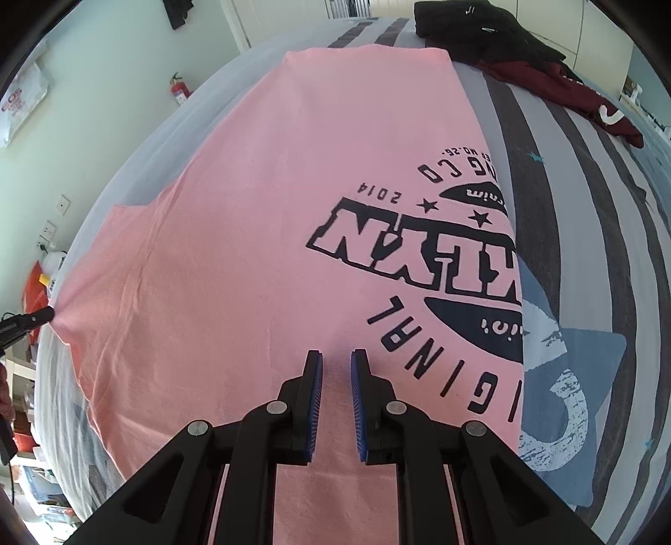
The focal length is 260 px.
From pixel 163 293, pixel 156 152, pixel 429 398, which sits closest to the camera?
pixel 429 398

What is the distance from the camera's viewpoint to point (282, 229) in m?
0.20

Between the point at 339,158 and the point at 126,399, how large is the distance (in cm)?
30.1

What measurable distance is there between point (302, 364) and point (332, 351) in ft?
0.07

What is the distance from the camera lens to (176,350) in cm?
17.5

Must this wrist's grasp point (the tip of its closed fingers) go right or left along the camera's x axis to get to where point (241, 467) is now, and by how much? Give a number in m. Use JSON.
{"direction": "left", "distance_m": 0.025}

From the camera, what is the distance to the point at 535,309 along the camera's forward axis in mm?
150

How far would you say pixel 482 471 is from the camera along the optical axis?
0.05m

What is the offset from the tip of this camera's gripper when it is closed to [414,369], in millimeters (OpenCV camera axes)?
(43, 8, 11)

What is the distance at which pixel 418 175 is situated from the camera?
199mm

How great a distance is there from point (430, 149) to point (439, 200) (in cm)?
6.9

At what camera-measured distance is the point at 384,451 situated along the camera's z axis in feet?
0.22

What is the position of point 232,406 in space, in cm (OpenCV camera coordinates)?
(-7.0, 7.7, 15.4)

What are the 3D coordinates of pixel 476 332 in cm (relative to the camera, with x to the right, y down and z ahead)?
(8.5, 2.5, 14.2)

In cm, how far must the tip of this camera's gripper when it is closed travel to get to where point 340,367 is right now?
2.2

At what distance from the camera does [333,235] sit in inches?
7.39

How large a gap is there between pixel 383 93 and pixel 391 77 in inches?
2.45

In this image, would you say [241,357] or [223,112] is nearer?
[241,357]

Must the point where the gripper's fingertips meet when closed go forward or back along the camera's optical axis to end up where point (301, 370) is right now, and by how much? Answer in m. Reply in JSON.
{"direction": "forward", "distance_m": 0.026}

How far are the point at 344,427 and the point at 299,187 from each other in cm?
18.9

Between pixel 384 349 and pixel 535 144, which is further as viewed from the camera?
pixel 535 144

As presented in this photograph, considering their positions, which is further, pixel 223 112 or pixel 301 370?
pixel 223 112

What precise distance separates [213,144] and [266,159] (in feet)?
0.36

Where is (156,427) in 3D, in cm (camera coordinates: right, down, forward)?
(-14.7, 11.1, 15.3)

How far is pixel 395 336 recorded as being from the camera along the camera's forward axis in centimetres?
15.1

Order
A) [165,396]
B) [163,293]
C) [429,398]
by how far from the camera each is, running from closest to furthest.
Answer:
[429,398], [165,396], [163,293]

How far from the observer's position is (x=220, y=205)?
222 millimetres
